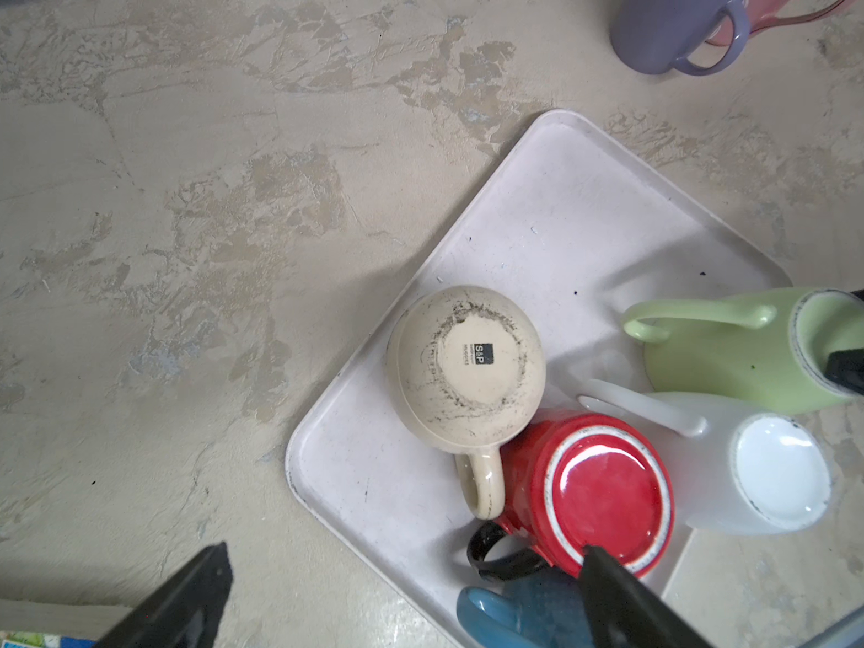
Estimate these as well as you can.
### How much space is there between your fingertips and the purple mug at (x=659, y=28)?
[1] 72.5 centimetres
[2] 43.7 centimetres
2

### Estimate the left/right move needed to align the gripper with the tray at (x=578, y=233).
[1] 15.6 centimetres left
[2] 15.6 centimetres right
2

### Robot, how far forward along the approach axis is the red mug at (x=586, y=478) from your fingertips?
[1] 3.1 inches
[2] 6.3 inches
1

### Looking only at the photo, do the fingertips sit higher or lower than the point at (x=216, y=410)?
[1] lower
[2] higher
1

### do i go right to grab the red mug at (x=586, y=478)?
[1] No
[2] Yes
2

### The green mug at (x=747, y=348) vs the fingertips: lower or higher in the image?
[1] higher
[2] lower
1

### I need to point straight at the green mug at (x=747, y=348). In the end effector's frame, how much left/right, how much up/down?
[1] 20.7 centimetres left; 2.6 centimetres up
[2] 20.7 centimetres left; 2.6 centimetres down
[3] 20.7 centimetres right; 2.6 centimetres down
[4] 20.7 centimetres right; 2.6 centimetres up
3

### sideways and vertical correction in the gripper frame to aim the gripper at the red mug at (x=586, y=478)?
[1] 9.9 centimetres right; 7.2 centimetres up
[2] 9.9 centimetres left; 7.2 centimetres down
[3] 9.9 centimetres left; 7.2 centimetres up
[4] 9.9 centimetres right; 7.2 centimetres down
4

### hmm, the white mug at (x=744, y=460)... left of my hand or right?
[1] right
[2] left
1

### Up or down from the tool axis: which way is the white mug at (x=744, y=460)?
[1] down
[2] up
1

